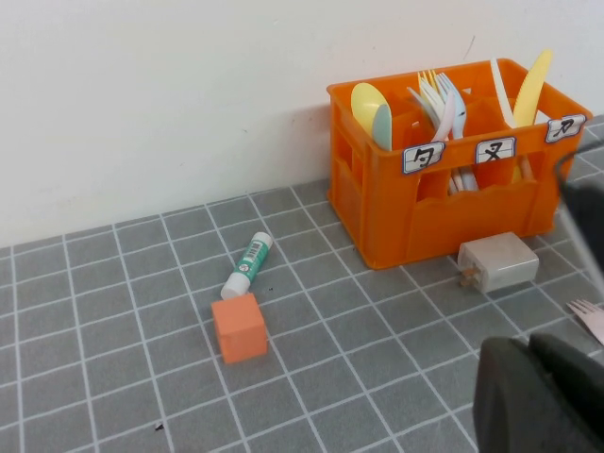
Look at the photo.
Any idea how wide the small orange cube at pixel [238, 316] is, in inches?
1.5in
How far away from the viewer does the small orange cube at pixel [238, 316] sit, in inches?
18.1in
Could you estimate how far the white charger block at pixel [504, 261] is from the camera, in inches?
20.3in
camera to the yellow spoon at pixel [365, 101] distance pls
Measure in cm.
51.7cm
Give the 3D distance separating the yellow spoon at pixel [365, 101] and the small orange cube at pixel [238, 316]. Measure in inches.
8.8in
